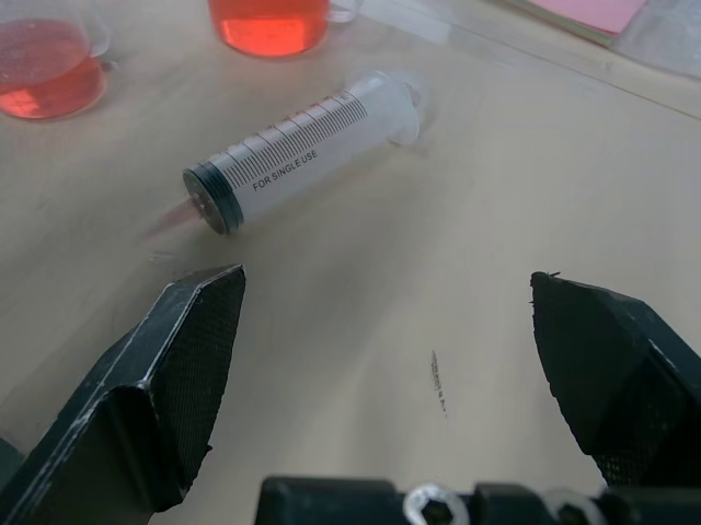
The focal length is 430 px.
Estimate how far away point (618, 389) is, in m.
0.069
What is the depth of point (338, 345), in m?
0.181
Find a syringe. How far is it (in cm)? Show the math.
Pixel: (301, 143)
Opposite edges: (290, 117), (322, 179)
Size in pixels = sqrt((322 - 290)^2 + (179 - 117)^2) = 70 px
Physical size ≈ 3.5 cm
Depth = focal length * physical size / size in pixels = 430 * 3.5 / 70 = 21.5 cm
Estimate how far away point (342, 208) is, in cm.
22.0
